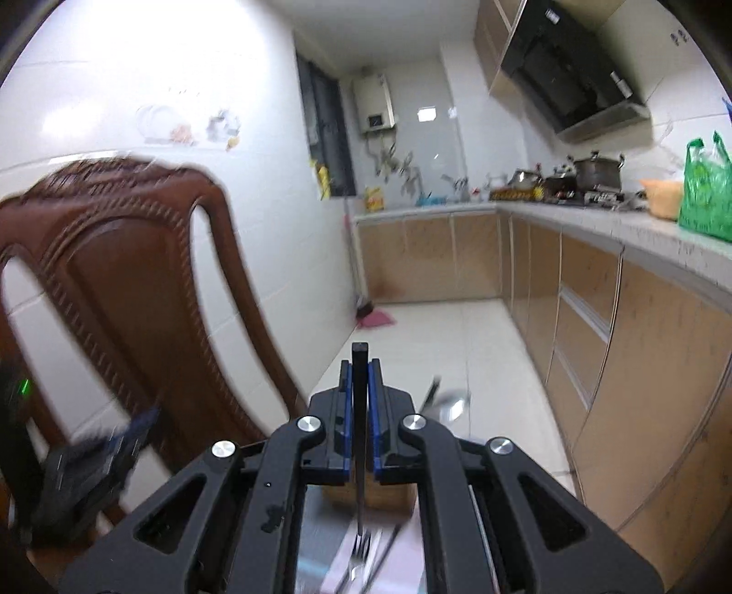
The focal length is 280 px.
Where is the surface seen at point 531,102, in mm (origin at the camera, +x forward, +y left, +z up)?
(1225, -1089, 1255)

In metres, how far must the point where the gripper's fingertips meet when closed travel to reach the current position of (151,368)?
0.30

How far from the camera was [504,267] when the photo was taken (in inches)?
75.10

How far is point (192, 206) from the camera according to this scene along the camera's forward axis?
36.7 cm

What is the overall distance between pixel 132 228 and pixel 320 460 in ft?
1.24

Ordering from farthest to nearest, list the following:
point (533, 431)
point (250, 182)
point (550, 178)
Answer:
point (550, 178), point (250, 182), point (533, 431)

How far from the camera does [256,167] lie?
3.488 feet

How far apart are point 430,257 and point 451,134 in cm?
120.9

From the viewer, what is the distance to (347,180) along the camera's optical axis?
2464 millimetres

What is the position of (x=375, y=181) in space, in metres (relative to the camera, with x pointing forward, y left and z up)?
(2.569, -0.132, 1.127)

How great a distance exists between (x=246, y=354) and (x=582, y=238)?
47.71 inches

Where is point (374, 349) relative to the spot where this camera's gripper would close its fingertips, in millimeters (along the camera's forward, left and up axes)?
(1634, -77, -292)

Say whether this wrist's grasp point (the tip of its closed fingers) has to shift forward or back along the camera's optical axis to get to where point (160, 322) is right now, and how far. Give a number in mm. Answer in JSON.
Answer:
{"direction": "forward", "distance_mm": 167}

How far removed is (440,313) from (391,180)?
134.6cm

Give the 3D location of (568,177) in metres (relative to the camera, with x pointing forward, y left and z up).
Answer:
(1.079, -1.082, 0.631)

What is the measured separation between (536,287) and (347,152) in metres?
2.11

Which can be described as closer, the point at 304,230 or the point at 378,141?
the point at 304,230

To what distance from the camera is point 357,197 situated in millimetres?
2381

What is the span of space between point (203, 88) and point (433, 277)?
79.76 inches

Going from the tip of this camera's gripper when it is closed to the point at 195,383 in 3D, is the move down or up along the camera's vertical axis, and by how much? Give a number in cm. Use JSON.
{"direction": "down", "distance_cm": 7.9}

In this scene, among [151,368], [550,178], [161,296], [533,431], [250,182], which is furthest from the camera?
[550,178]

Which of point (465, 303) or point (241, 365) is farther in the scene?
point (465, 303)

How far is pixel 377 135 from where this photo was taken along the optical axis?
93.67 inches

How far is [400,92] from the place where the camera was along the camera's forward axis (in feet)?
7.02

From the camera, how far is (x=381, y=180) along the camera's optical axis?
8.365 ft

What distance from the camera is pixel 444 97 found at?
2.05m
